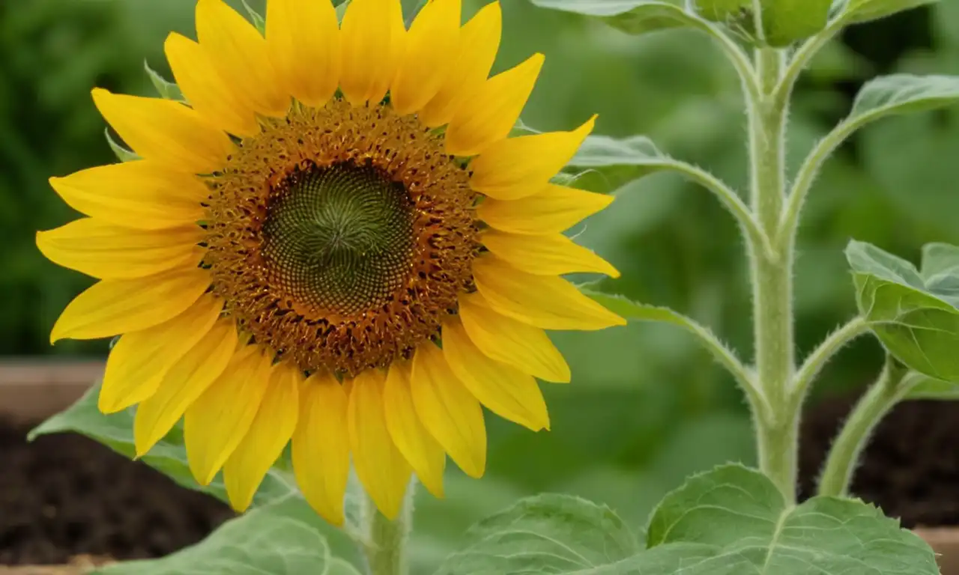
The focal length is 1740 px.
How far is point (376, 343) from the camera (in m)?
0.582
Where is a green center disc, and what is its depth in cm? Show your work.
Position in the image: (339, 238)
Edge pixels: (264, 243), (411, 232)
Apparent size = sqrt((411 - 264)^2 + (243 - 232)^2) = 147 px
Physical size: about 5.0 cm
Distance = focal length * physical size / apparent size = 1740 * 5.0 / 147 = 59.2 cm
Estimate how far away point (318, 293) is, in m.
0.590
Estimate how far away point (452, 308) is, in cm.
58.4
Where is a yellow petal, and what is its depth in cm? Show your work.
Position in the image: (120, 248)
Edge pixels: (37, 245), (201, 250)
Apparent size = sqrt((201 - 37)^2 + (250 - 245)^2) = 164 px
Physical size: about 5.3 cm
Distance = focal length * physical size / apparent size = 1740 * 5.3 / 164 = 56.2 cm
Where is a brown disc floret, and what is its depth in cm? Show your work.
Position in the image: (341, 236)
Edge pixels: (214, 280), (471, 190)
Apparent size = sqrt((471 - 214)^2 + (280 - 190)^2) = 272 px
Physical size: about 9.1 cm
Distance = focal length * physical size / apparent size = 1740 * 9.1 / 272 = 58.2 cm
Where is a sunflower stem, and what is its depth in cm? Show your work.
Position in the image: (771, 278)
Edge pixels: (763, 48), (790, 500)
Apparent size = sqrt((790 - 763)^2 + (500 - 48)^2) = 453 px
Physical size: about 16.6 cm
Distance = focal length * physical size / apparent size = 1740 * 16.6 / 453 = 63.8 cm
